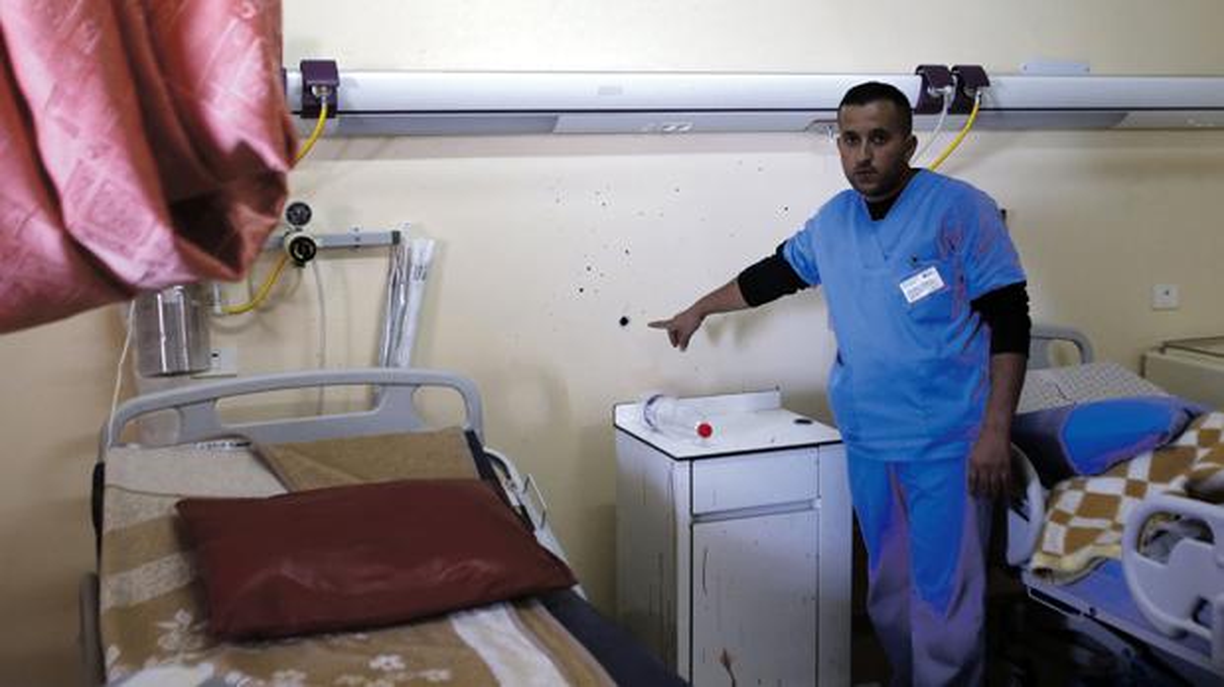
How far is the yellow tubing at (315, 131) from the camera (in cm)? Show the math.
Edge pixels: (327, 95), (296, 164)
True span: about 16.1 cm
Span in the image = sqrt((327 - 296)^2 + (164 - 95)^2) = 76 px
Focal length: about 1020 px
Depth = focal length * true span / span in the image = 1020 * 16.1 / 76 = 216.1 cm
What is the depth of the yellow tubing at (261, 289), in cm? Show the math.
Edge pixels: (224, 315), (289, 256)
True span: about 20.2 cm
Span in the image = sqrt((289 - 224)^2 + (315 - 256)^2) = 88 px
Depth = focal length * true span / span in the image = 1020 * 20.2 / 88 = 234.1 cm
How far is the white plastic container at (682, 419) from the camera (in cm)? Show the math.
Edge pixels: (642, 413), (714, 427)
True span: about 18.4 cm
Span in the image = sqrt((714 - 642)^2 + (427 - 413)^2) = 73 px
Depth = focal length * true span / span in the image = 1020 * 18.4 / 73 = 257.1 cm
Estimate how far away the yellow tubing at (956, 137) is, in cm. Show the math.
Edge pixels: (982, 94), (930, 170)
True span: about 24.5 cm
Span in the image = sqrt((982 - 930)^2 + (170 - 94)^2) = 92 px
Depth = focal length * true span / span in the image = 1020 * 24.5 / 92 = 271.6 cm
